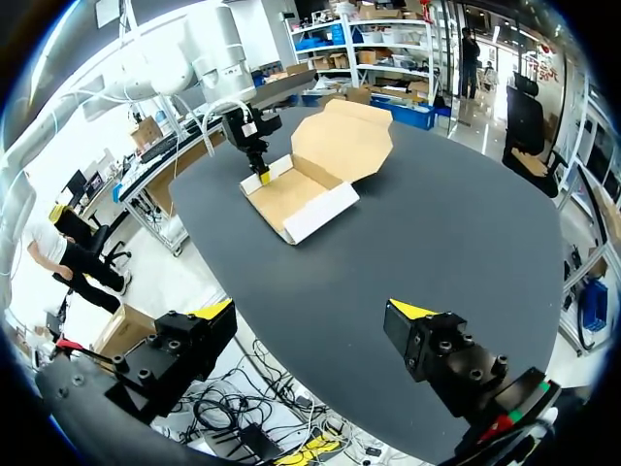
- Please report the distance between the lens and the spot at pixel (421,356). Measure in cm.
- 6 centimeters.
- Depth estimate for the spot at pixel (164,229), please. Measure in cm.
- 140 centimeters.
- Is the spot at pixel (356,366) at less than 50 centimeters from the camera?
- Yep.
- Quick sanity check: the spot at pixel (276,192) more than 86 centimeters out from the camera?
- Nope.
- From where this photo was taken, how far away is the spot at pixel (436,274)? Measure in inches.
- 10 inches.
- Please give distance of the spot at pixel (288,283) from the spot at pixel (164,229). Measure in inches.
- 65 inches.
